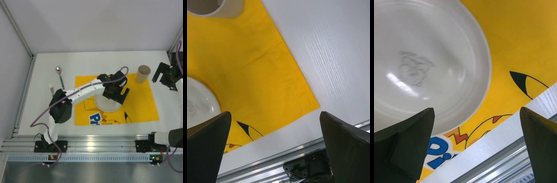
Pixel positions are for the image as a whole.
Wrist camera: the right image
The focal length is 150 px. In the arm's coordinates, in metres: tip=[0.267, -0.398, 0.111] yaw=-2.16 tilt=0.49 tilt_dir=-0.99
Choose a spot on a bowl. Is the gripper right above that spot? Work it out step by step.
Bowl: at (416, 64)
Going straight down, the gripper lands at: (466, 84)
Offset right in the image ≈ -0.064 m
Offset up in the image ≈ 0.032 m
Image right, in the arm's axes = (cos(yaw), sin(yaw)) = (cos(-2.16), sin(-2.16)) = (-0.556, -0.831)
Image up, in the arm's axes = (-sin(yaw), cos(yaw)) = (0.831, -0.556)
Move = offset right × image right + offset up × image up = -0.064 × (-0.556, -0.831) + 0.032 × (0.831, -0.556) = (0.062, 0.035) m
Target = tip + move = (0.267, -0.398) + (0.062, 0.035) = (0.329, -0.363) m
Distance to move = √(0.062² + 0.035²) = 0.071 m
Lined up (within 0.02 m)? 0.071 ≥ 0.02, so no
